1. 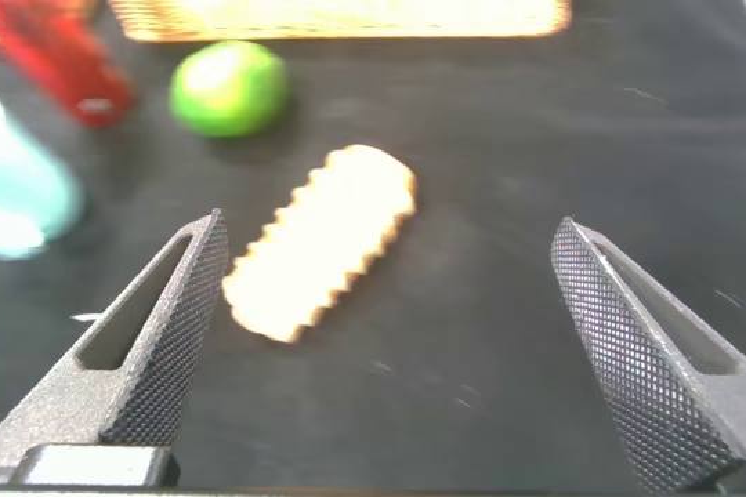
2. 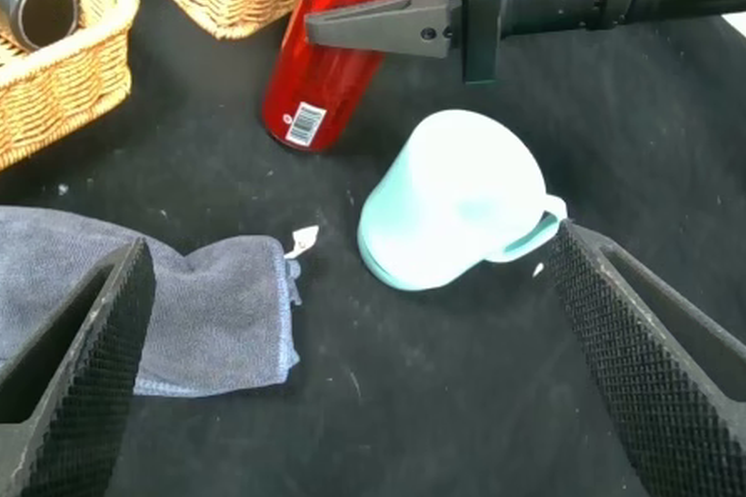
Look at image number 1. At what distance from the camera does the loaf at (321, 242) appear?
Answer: ~294 millimeters
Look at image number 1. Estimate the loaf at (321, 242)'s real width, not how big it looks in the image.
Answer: ~71 millimeters
